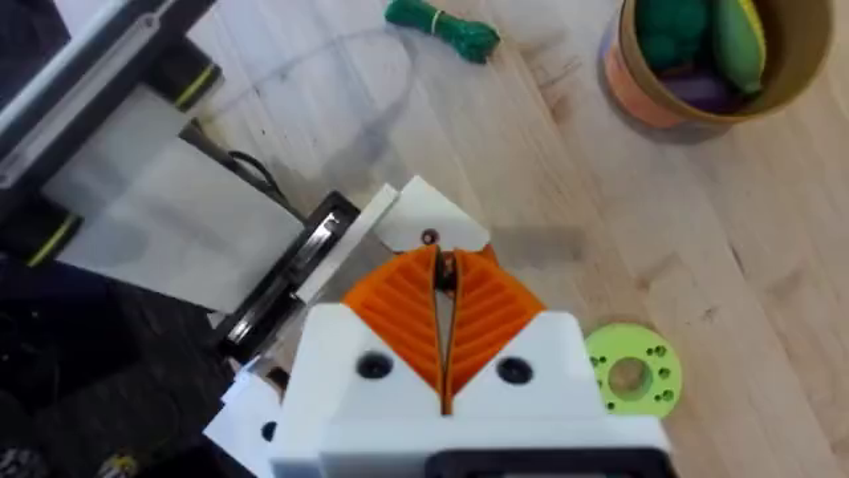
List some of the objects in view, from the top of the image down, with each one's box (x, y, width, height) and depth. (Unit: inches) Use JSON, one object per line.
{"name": "green cable bundle", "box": [385, 0, 115, 64], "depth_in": 16.0}
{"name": "dark green toy vegetable", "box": [637, 0, 73, 72], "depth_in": 14.6}
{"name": "purple toy eggplant", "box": [662, 72, 77, 42], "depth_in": 14.9}
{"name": "lime green plastic ring", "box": [586, 324, 97, 94], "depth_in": 15.9}

